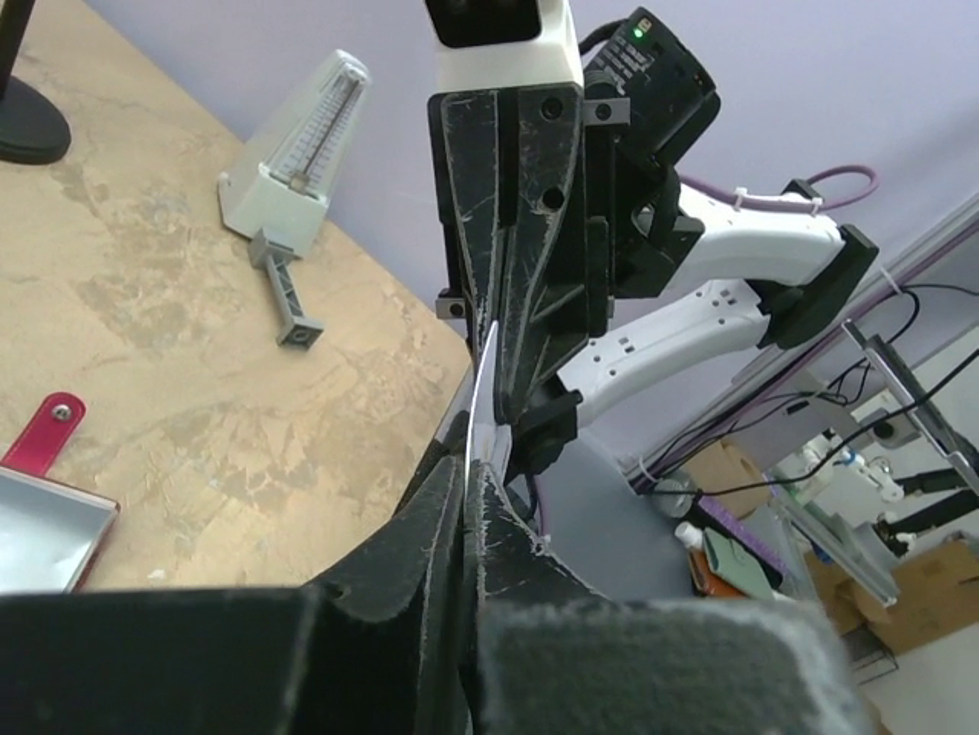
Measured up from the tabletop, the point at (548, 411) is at 14 cm.
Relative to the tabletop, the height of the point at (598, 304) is 28 cm.
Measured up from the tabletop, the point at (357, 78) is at 19 cm.
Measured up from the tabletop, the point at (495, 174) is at 30 cm.
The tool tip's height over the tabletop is 26 cm.
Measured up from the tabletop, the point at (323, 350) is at 0 cm.
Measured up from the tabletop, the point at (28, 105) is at 2 cm.
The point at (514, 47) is 33 cm above the tabletop.
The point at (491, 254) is 28 cm above the tabletop.
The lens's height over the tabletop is 34 cm.
